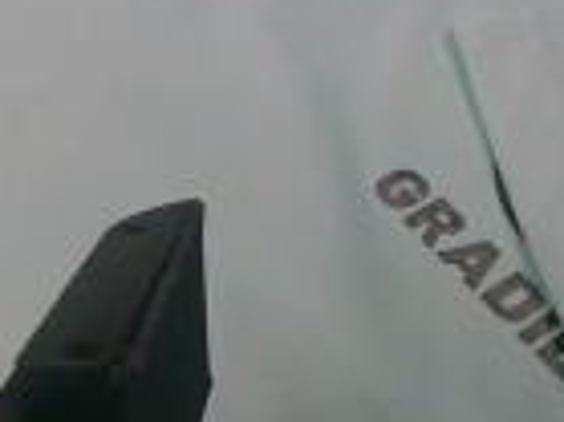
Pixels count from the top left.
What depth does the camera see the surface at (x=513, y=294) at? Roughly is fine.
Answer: Looks like 6in.
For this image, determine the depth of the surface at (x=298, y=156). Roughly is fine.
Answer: It's about 6in away.
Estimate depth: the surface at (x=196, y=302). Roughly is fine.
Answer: 4in.
